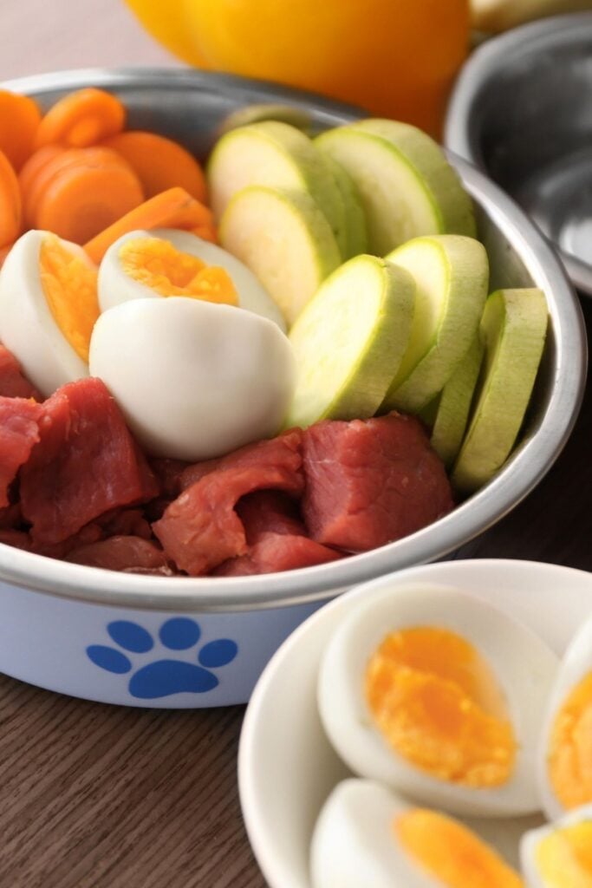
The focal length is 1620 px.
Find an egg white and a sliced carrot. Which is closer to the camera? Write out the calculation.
Egg white: at (491, 644), depth ≈ 31.0 cm
Sliced carrot: at (152, 218), depth ≈ 46.6 cm
Depths: 31.0 < 46.6
Closer to the camera: egg white
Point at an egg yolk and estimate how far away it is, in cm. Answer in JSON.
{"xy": [441, 707], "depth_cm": 29.9}
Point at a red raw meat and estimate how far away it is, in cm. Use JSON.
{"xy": [81, 464], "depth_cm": 39.7}
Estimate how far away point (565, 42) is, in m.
0.57
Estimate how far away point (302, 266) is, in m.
0.45
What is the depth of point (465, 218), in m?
0.46
